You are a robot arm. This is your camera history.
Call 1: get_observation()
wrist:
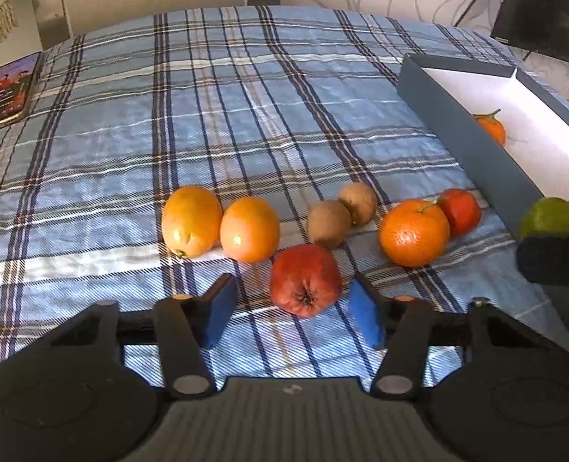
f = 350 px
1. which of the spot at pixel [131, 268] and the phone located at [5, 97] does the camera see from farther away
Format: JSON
{"estimate": "phone located at [5, 97]"}
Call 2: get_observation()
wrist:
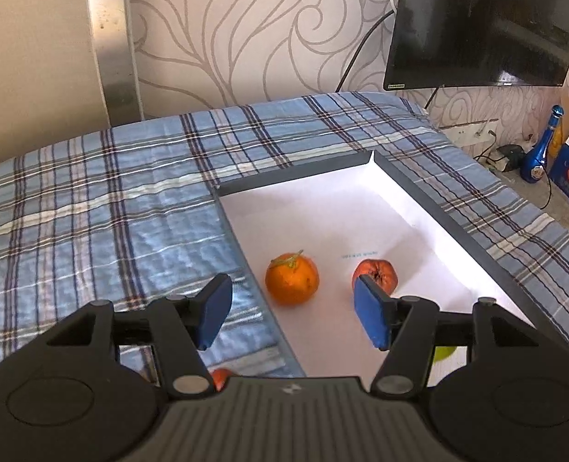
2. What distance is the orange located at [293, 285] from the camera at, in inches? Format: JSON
{"estimate_in": 9.3}
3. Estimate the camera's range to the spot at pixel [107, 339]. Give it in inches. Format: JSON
{"estimate_in": 3.0}
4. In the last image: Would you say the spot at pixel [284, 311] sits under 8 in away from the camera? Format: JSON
{"estimate": false}
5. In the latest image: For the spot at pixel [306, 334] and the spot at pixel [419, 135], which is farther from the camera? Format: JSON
{"estimate": "spot at pixel [419, 135]"}
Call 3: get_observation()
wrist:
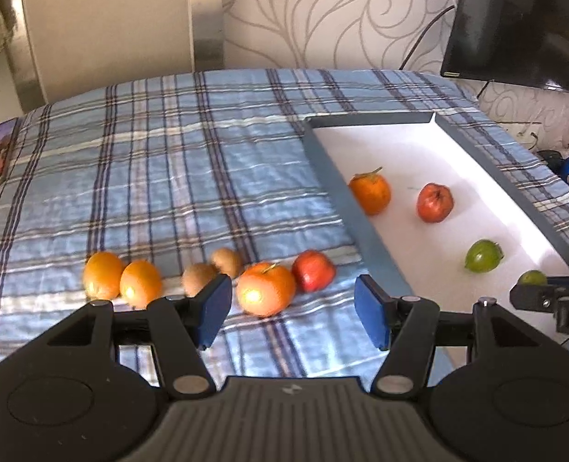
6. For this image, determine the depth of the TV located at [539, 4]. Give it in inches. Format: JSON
{"estimate_in": 19.8}
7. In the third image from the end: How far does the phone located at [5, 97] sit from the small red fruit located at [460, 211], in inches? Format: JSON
{"estimate_in": 16.9}
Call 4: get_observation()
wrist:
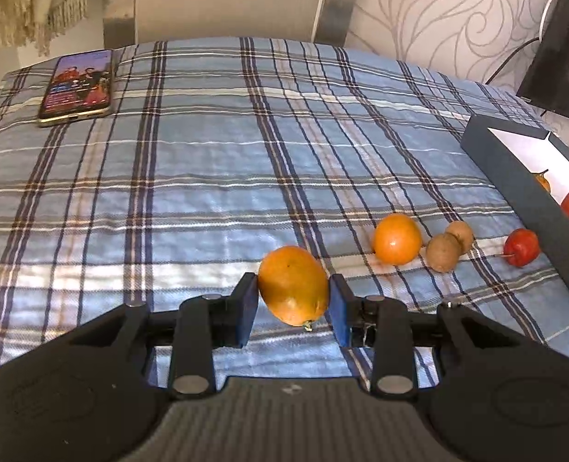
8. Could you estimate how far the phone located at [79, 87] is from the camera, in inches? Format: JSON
{"estimate_in": 11.2}
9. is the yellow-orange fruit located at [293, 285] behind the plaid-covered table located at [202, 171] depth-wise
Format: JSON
{"estimate": false}
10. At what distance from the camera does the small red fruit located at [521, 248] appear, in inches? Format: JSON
{"estimate_in": 8.5}
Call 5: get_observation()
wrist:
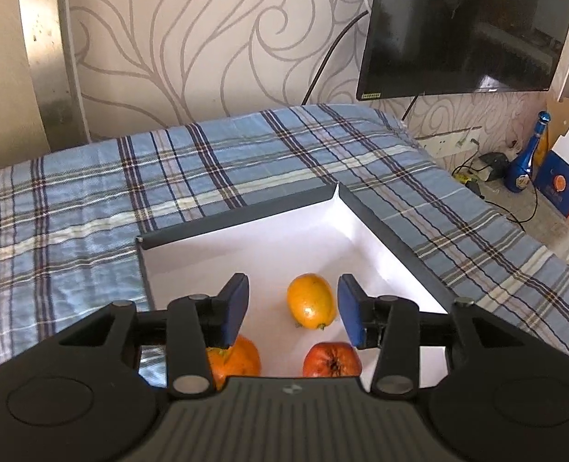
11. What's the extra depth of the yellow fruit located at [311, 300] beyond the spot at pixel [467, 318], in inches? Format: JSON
{"estimate_in": 5.2}
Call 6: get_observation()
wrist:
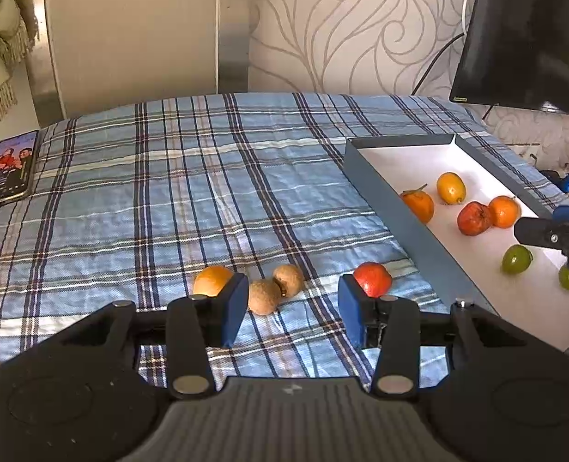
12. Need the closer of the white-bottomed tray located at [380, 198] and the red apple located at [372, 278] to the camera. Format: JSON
{"estimate": "red apple"}
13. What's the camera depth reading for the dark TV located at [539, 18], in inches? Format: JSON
{"estimate_in": 21.2}
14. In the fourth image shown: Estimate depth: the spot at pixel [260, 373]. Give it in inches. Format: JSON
{"estimate_in": 5.9}
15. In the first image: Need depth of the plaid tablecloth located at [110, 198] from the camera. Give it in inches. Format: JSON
{"estimate_in": 7.8}
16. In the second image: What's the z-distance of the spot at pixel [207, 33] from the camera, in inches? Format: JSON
{"estimate_in": 19.0}
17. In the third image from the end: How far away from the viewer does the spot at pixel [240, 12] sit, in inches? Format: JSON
{"estimate_in": 17.3}
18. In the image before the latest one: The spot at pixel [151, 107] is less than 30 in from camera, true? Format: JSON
{"estimate": true}
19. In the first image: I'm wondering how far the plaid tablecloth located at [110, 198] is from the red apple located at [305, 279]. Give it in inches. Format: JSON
{"estimate_in": 5.3}
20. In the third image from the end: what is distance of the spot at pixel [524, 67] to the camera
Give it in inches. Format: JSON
{"estimate_in": 24.7}
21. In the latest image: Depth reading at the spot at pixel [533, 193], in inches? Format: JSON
{"estimate_in": 15.5}
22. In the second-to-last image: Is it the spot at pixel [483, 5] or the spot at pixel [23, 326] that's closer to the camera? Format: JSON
{"estimate": "spot at pixel [23, 326]"}
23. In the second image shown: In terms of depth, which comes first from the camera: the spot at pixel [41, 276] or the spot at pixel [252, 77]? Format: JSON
{"estimate": "spot at pixel [41, 276]"}
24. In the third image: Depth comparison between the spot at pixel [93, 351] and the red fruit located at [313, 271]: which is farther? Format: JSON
{"estimate": "red fruit located at [313, 271]"}
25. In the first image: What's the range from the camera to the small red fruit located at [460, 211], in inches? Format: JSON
{"estimate_in": 7.1}
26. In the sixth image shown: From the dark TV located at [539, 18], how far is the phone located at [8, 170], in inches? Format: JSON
{"estimate_in": 42.6}
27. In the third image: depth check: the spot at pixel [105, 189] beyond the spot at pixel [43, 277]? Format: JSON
{"estimate": true}
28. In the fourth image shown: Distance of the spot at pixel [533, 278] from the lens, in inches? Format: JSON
{"estimate_in": 8.6}
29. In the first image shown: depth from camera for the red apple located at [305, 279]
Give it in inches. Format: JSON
{"estimate_in": 5.7}
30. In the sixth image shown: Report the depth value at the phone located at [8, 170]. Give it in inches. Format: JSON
{"estimate_in": 13.0}
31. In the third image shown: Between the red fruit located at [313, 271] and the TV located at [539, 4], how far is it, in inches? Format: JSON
{"estimate_in": 32.9}
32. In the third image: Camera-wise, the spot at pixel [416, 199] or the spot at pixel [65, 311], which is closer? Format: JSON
{"estimate": "spot at pixel [65, 311]"}
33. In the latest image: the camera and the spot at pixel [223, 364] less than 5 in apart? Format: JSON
{"estimate": false}
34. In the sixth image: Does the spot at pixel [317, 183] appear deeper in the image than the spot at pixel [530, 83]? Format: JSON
{"estimate": false}
